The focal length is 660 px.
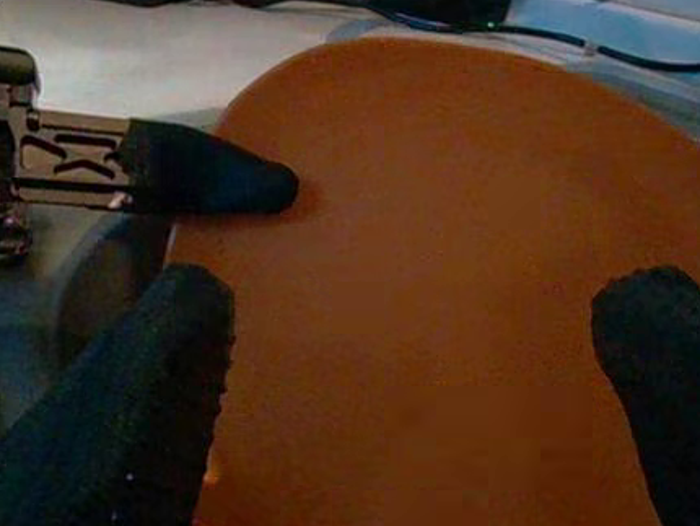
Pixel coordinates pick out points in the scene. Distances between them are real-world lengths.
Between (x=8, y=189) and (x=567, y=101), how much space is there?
0.18 m

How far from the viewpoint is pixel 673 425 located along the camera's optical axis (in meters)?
0.08

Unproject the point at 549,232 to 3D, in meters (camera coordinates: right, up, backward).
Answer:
(0.066, 0.010, -0.213)

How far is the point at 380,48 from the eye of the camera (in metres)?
0.22

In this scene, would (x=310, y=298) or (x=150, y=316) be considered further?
(x=310, y=298)

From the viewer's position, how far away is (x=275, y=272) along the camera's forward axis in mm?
202

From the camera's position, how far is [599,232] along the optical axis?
0.21 metres

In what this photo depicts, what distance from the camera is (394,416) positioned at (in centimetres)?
17.5

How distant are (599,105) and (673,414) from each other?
16.6 cm

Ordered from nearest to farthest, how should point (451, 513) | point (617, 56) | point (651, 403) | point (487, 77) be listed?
1. point (651, 403)
2. point (451, 513)
3. point (487, 77)
4. point (617, 56)

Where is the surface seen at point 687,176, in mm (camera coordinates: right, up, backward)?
(113, 29, -213)

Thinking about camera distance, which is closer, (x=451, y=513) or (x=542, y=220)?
(x=451, y=513)

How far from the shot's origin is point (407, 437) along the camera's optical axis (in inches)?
6.70

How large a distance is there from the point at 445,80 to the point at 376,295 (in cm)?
8.0

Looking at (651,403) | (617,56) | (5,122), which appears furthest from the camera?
(617,56)

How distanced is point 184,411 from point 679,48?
17.53 inches

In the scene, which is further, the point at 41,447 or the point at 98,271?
the point at 98,271

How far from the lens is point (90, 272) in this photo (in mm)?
240

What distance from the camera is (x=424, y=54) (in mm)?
222

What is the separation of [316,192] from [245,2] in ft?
1.39

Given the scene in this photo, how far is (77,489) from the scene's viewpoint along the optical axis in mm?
63

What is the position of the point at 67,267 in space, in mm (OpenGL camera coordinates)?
(-99, -2, -236)

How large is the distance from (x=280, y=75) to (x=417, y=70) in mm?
47
